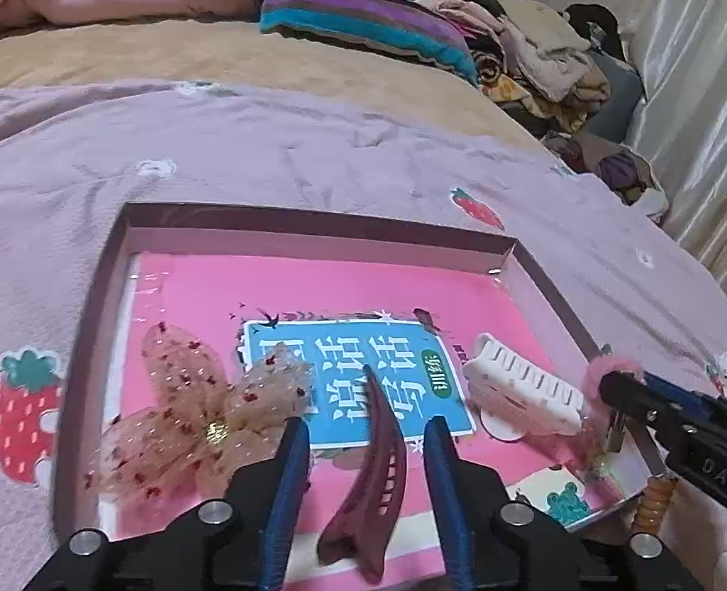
- So how far away from us is point <86, 219> in this picture? Give it in mm.
- 259 millimeters
- Let me check the distance from point <157, 357> to point <76, 430>. Give it in mm.
- 53 millimeters
- Compare the depth of point <42, 543> and point <509, 54>; which is closer to the camera?
- point <42, 543>
- Report the depth value at point <157, 357>. Give it in mm.
- 185 millimeters
- Which is nearest the camera out of point <76, 430> and point <249, 523>?
- point <249, 523>
- i need the depth for point <502, 403>
Give it in mm.
- 230 millimeters
- What is the true 3D distance from point <86, 219> to point <502, 403>? Give it in mm.
- 295 millimeters
